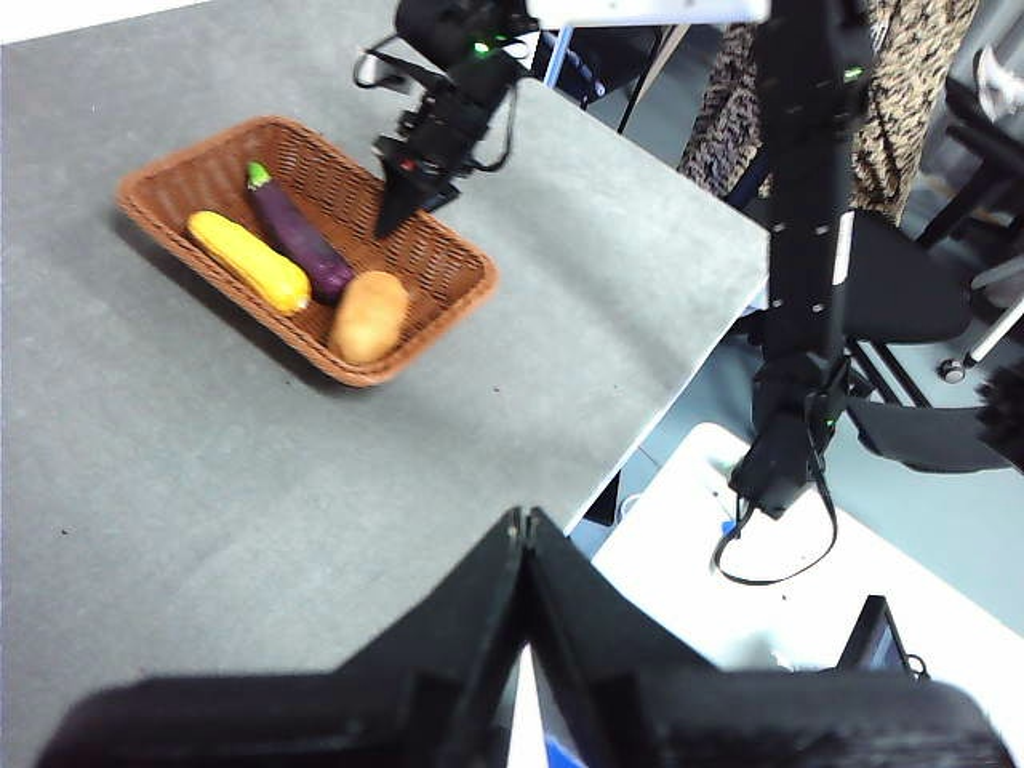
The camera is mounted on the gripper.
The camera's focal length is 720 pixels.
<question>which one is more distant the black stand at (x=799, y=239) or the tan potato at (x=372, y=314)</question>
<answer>tan potato</answer>
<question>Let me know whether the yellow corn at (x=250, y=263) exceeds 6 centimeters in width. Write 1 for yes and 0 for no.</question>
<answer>0</answer>
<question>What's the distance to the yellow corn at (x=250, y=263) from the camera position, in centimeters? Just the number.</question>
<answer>59.1</answer>
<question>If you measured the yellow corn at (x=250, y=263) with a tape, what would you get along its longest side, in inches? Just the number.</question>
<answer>4.6</answer>
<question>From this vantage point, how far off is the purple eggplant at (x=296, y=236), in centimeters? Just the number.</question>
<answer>64.6</answer>
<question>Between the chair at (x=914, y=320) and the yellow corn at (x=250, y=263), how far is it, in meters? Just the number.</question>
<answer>1.394</answer>
